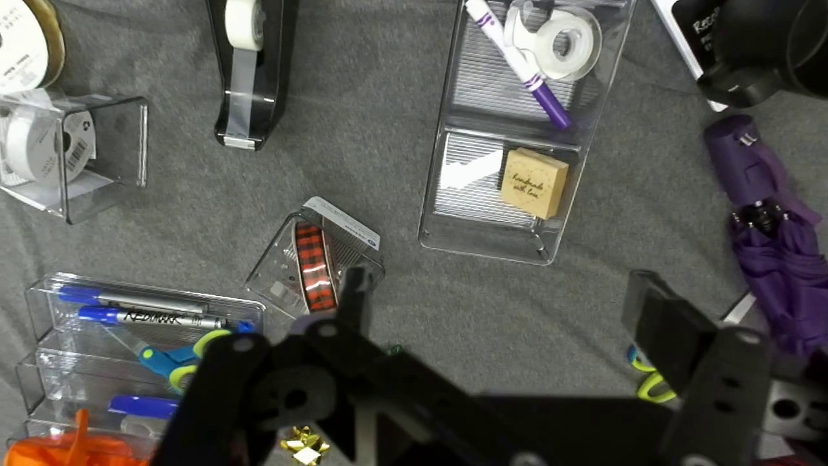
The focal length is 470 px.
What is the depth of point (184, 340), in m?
0.547
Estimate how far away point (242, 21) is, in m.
0.360
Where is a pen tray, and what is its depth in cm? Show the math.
Position in the image: (493, 117)
Edge pixels: (440, 107), (593, 134)
Size in pixels = sqrt((593 - 440)^2 + (134 - 107)^2) = 155 px
Real size: about 14.1 cm
Distance = focal length * real size / size in pixels = 470 * 14.1 / 155 = 42.8 cm
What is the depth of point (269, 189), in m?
0.484
